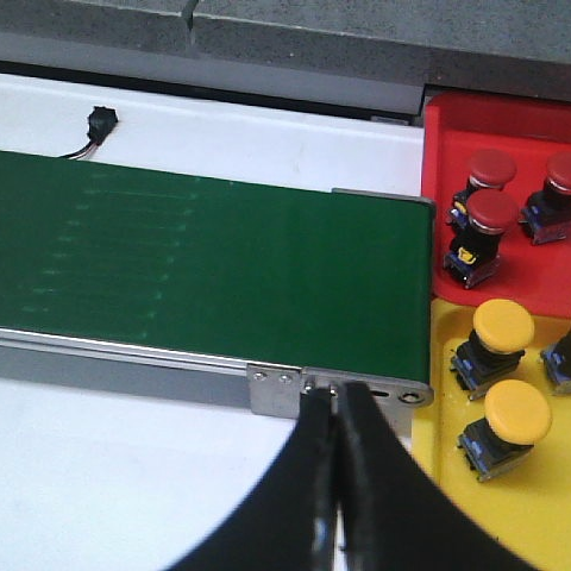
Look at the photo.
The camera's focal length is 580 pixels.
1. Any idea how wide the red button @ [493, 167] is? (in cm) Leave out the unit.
3.6
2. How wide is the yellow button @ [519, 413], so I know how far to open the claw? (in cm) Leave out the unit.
3.6
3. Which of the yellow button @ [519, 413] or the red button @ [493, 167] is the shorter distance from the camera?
yellow button
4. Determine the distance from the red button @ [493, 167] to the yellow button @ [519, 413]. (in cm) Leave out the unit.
20.2
